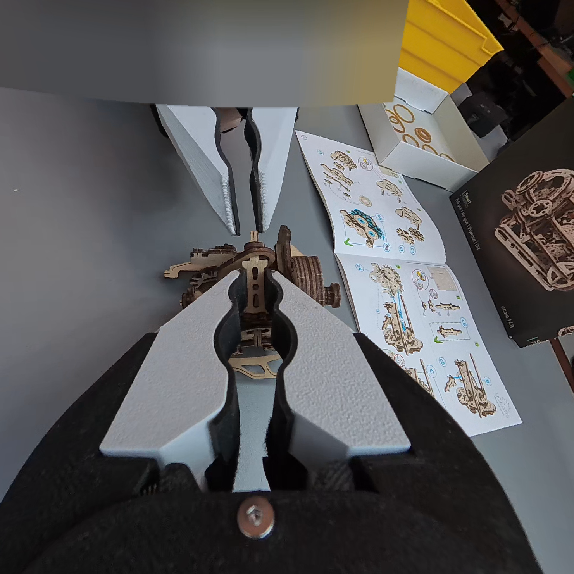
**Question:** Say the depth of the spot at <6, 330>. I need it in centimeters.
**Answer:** about 13.5 cm

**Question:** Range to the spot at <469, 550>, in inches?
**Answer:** about 1.9 in

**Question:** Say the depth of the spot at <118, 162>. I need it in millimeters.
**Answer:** about 210 mm

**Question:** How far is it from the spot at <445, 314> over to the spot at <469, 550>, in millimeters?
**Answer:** about 269 mm

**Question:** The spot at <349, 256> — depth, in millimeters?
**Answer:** about 271 mm

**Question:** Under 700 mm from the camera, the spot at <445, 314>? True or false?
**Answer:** true

